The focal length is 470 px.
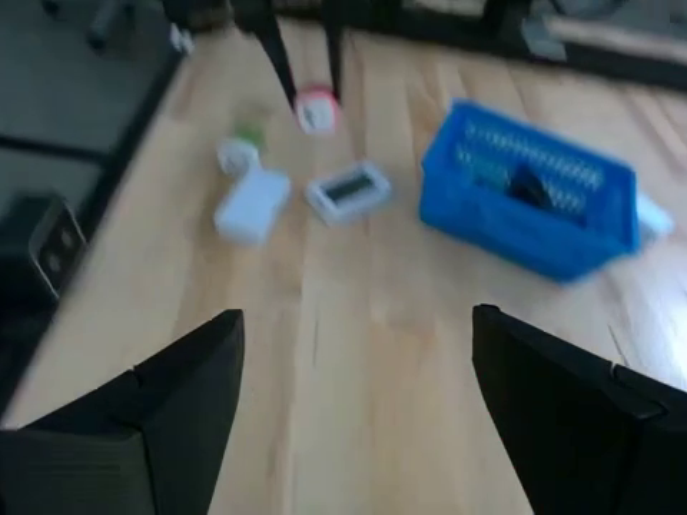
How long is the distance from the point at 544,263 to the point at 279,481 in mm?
240

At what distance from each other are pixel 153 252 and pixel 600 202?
1.147 ft

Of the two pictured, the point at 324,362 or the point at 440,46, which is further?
the point at 440,46

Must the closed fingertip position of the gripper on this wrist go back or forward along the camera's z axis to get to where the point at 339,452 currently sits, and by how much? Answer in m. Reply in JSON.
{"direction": "forward", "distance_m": 0.138}

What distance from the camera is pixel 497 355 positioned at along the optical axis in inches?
3.71

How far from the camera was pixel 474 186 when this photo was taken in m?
0.33

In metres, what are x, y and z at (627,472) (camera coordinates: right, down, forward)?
(0.037, 0.028, 0.062)

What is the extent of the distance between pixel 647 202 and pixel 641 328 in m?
0.13

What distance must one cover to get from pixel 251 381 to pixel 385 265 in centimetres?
12.9

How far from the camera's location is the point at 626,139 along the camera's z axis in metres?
0.53

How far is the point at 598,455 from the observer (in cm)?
6.7

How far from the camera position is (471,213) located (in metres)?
0.34

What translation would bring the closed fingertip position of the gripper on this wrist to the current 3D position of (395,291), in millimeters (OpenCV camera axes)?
(30, 6, 215)

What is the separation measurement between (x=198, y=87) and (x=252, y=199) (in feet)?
0.58

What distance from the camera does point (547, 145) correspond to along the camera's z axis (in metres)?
0.39

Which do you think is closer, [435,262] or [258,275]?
[258,275]

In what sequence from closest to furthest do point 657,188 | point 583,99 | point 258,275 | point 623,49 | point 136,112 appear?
point 258,275 < point 136,112 < point 657,188 < point 583,99 < point 623,49

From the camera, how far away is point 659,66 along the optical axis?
64.5 centimetres

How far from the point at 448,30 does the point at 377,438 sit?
0.52 meters

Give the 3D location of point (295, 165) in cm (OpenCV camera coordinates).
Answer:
(-4.1, -7.8, 39.0)

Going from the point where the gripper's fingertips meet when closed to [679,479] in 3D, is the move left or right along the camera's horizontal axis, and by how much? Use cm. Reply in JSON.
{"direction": "right", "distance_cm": 3.2}

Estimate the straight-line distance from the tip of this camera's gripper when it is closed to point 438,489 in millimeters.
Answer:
177

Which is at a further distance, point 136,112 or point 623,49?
point 623,49

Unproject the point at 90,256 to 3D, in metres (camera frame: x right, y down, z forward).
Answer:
(-0.162, 0.000, 0.292)

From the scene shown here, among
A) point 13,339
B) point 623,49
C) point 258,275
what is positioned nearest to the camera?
point 13,339

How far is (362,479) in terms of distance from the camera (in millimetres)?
241

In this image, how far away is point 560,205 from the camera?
0.41 m
